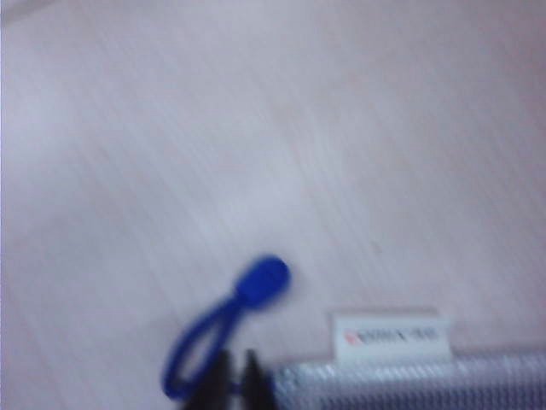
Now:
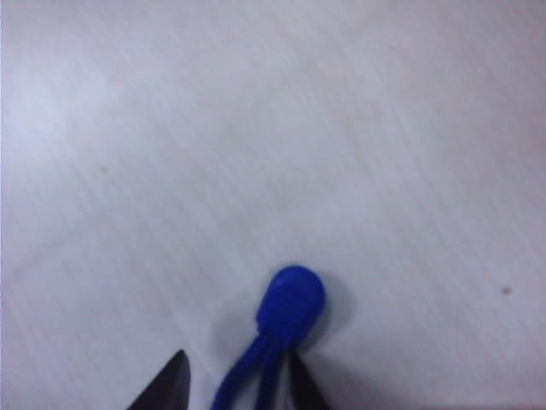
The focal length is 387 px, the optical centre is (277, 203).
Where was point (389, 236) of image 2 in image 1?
[306, 212]
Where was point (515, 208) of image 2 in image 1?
[379, 199]
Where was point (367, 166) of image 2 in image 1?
[295, 167]
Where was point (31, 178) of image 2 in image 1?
[33, 155]
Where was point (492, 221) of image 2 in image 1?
[366, 206]
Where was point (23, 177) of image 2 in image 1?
[25, 153]
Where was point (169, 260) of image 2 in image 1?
[148, 223]
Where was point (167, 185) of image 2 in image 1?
[152, 169]
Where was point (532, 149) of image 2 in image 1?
[390, 165]
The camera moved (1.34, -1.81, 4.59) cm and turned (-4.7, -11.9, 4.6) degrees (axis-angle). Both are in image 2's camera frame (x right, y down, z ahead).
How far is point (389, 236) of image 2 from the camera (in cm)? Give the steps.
In image 1: (306, 212)
Lens distortion: small
Without the rotation = (306, 212) rotated by (4.7, 11.9, -4.6) degrees = (389, 174)
Parallax in y = 174 - 236 = -62 px
Pixels from centre = 174 - 203 = -29 px
Depth = (focal length * move down - pixels from centre * move ahead) / parallax = (387 * (-1.81) - (-29) * 4.59) / (-62) = (-700.47 - (-133.11)) / (-62) = -567.36 / (-62) = 9.2 cm
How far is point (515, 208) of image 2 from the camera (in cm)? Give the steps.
In image 1: (379, 199)
Lens distortion: small
Without the rotation = (379, 199) rotated by (4.7, 11.9, -4.6) degrees = (470, 153)
Parallax in y = 153 - 208 = -55 px
Pixels from centre = 153 - 203 = -50 px
Depth = (focal length * move down - pixels from centre * move ahead) / parallax = (387 * (-1.81) - (-50) * 4.59) / (-55) = (-700.47 - (-229.5)) / (-55) = -470.97 / (-55) = 8.6 cm
